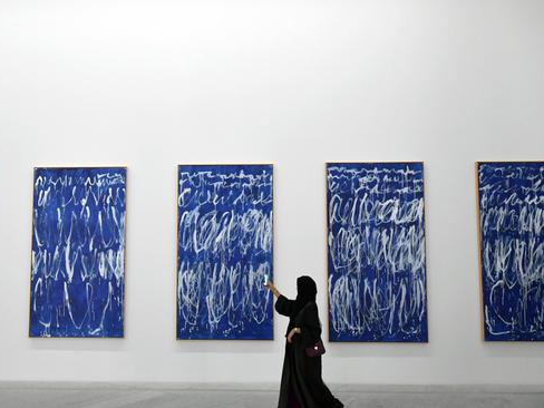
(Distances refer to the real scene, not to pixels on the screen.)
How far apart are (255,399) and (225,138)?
3952 mm

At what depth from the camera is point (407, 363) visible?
9724 mm

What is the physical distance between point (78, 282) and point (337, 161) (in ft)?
14.5

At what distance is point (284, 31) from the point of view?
10250 mm

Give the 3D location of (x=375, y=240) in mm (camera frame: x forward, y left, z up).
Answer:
(9841, -1561, -550)

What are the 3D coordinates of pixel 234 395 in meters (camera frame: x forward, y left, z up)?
(9.04, 0.53, -2.69)

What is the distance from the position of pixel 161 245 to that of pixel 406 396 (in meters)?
4.21

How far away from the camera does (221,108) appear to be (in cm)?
1012

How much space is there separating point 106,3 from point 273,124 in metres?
3.37

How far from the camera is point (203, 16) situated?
10278 millimetres

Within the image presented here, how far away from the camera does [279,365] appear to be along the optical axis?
9682mm

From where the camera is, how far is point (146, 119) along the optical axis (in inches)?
397

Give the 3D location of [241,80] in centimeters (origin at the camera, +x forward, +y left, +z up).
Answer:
(1018, 49, 195)

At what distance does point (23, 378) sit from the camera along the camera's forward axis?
9.66m

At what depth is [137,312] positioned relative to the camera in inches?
385

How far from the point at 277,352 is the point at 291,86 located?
4.13 meters

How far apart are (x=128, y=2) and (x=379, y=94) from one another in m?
4.28

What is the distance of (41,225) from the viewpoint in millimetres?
9840
